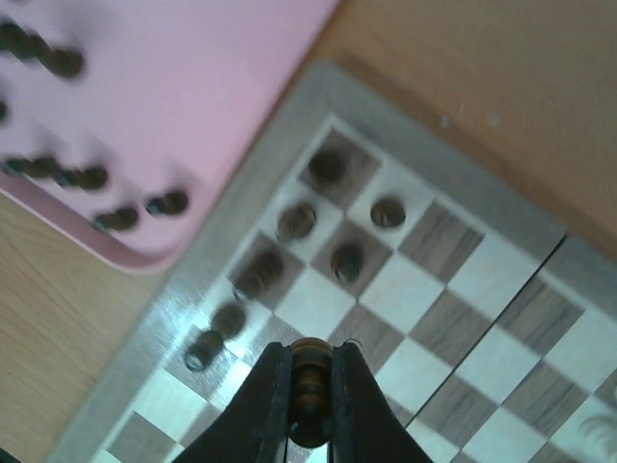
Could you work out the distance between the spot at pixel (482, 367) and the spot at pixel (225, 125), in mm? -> 181 mm
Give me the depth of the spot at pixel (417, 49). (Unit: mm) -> 194 mm
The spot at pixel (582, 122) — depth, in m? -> 0.191 m
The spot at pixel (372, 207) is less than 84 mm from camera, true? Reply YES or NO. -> NO
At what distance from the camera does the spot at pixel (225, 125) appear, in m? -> 0.204 m
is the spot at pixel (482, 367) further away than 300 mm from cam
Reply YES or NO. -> NO
